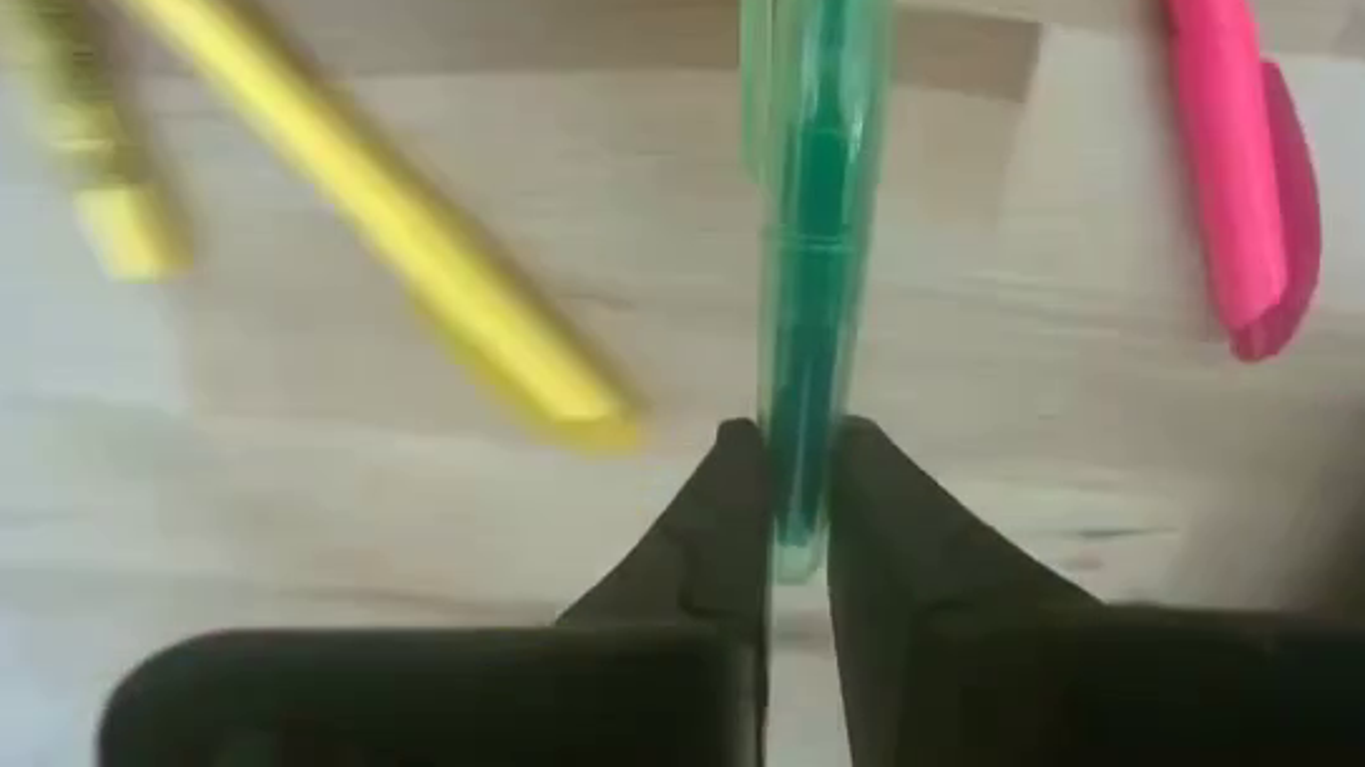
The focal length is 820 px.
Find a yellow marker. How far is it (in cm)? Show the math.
Position in the image: (473, 297)
Edge pixels: (297, 165), (350, 112)
Size in the image = √((350 − 297)² + (165 − 112)²) = 75 px
Physical size ≈ 1.3 cm
Distance = focal length × physical size / size in the image = 820 × 1.3 / 75 = 14.2 cm
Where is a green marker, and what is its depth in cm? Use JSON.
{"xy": [825, 129], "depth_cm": 9.7}
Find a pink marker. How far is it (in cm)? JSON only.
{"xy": [1238, 114], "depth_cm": 13.4}
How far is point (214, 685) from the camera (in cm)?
3.4
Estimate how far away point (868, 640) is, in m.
0.076
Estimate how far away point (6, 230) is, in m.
0.151
